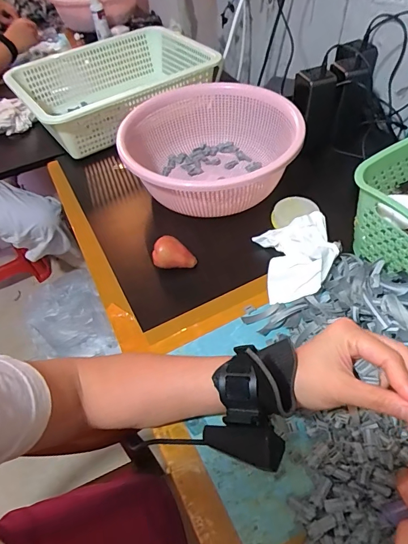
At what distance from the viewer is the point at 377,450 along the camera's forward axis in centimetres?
36.0

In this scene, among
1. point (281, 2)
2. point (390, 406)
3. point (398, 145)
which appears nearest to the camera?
point (390, 406)

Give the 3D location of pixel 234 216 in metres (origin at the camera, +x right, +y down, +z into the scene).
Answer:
(0.049, -0.089, 0.621)

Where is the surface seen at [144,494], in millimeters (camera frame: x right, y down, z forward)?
(-75, 281, 484)

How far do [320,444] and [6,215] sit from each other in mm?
1011

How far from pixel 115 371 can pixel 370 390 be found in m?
0.23

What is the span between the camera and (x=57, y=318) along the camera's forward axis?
1.18m

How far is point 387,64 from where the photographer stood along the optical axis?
0.71m

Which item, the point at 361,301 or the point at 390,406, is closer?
the point at 390,406

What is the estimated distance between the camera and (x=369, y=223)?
0.49 m

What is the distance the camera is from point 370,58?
72.0 centimetres

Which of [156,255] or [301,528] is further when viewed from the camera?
[156,255]

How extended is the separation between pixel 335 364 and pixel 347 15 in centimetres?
73.2

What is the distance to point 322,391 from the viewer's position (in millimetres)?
315

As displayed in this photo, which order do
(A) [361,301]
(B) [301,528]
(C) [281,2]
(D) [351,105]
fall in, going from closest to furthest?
(B) [301,528] < (A) [361,301] < (D) [351,105] < (C) [281,2]

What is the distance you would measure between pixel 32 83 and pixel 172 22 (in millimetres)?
534

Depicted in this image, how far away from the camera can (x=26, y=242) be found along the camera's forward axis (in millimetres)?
1164

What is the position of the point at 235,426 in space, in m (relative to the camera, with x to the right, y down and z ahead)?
(0.028, 0.140, 0.347)

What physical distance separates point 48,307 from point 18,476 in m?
0.47

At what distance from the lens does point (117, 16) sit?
1.21 meters

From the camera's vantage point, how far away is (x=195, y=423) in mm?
409

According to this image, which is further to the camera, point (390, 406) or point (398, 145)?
point (398, 145)

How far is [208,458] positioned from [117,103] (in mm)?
608
